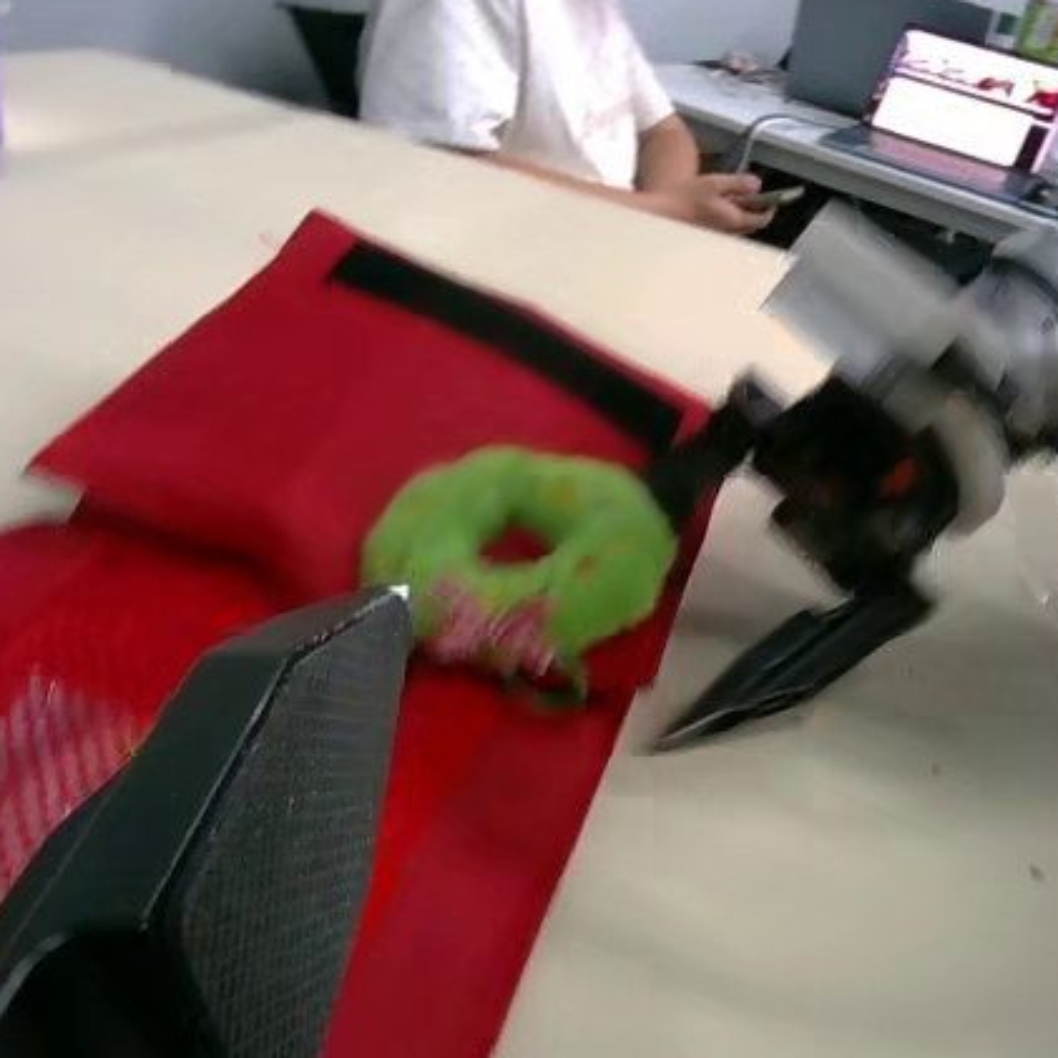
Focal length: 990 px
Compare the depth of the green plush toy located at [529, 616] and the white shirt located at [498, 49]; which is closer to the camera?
the green plush toy

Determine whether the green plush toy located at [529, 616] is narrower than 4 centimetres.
no

